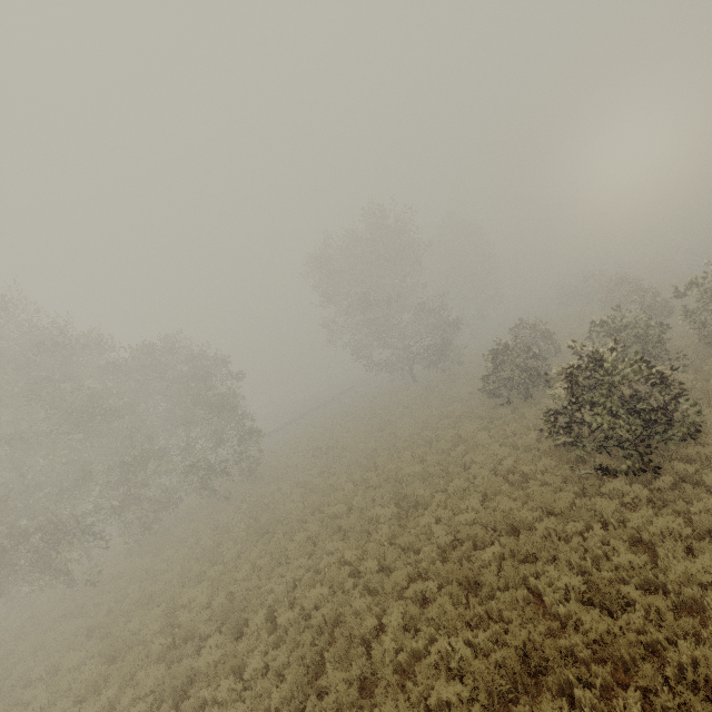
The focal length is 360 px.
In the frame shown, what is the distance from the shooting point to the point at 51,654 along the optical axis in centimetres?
1359

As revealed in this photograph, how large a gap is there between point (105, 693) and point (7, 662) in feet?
25.2

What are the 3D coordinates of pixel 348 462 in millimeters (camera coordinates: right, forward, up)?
(-425, 20922, -6244)

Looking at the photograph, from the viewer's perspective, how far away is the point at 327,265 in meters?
32.8

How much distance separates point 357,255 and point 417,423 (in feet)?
60.5

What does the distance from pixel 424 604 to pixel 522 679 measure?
305 cm

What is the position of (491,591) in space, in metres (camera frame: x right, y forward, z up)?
(3.06, 8.05, -5.32)

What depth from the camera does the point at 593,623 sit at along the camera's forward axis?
19.7 ft

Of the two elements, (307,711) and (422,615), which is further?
(422,615)

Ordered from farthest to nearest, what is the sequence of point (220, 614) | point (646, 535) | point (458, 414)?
point (458, 414) > point (220, 614) > point (646, 535)

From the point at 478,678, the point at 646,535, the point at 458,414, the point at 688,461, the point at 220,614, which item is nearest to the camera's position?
the point at 478,678

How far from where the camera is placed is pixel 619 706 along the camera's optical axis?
5195 millimetres

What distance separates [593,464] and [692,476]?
2.55 meters

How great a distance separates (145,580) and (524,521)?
17.4 m

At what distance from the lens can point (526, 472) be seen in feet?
39.1

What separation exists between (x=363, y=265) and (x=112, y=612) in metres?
29.4

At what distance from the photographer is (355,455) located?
2116 cm

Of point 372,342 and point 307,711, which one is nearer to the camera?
point 307,711

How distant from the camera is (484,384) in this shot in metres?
19.4

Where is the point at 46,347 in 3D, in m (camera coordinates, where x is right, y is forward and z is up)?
(-14.33, 16.47, 0.39)

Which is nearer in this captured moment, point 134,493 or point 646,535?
point 646,535
